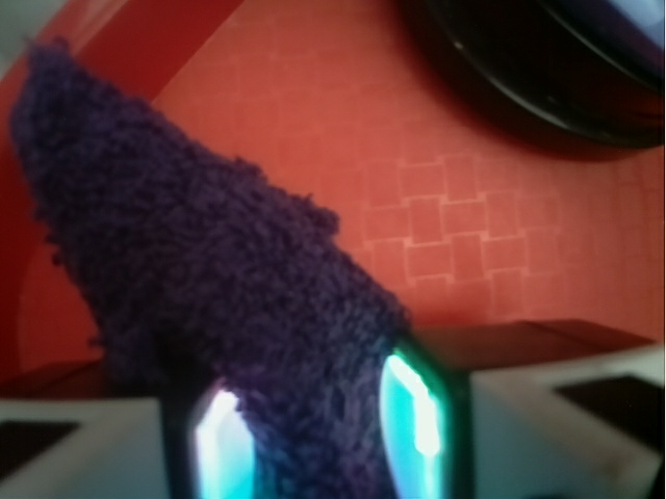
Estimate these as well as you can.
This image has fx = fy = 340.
(1) I'm wondering how far the spot at pixel (636, 190) is from the spot at pixel (580, 40). Report lengths in cm.
Solution: 4.0 centimetres
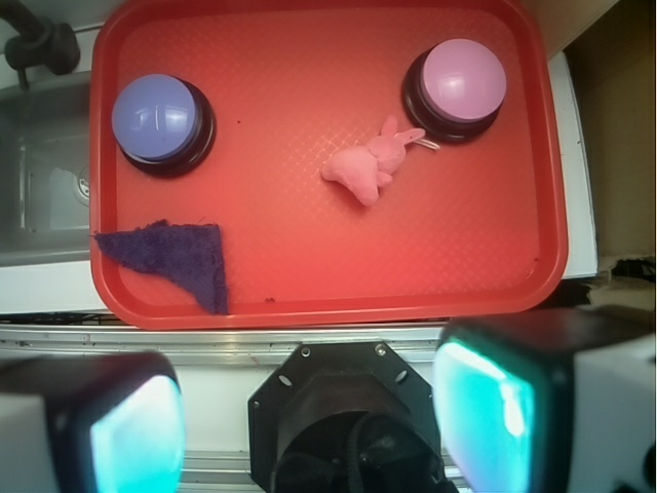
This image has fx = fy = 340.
(2) I'm wondering how far the red tray at pixel (534, 155) is from the spot at pixel (424, 212). Report lengths in cm.
Solution: 11.7 centimetres
